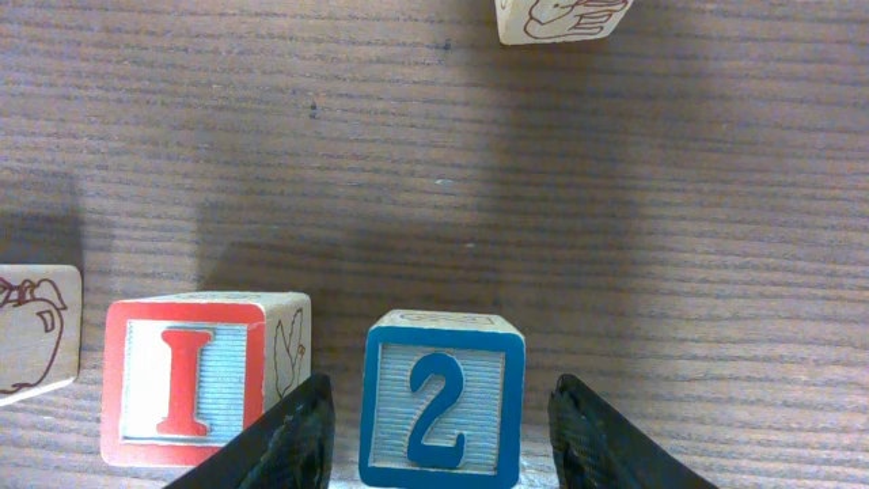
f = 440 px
| end effector to the cube seen at 553,25 axial | 4.8 cm |
| sideways offset of the block seen at 444,357 from fingertips | right by 0.2 cm |
| L/R of the cube seen at 553,25 w.r.t. gripper | right |
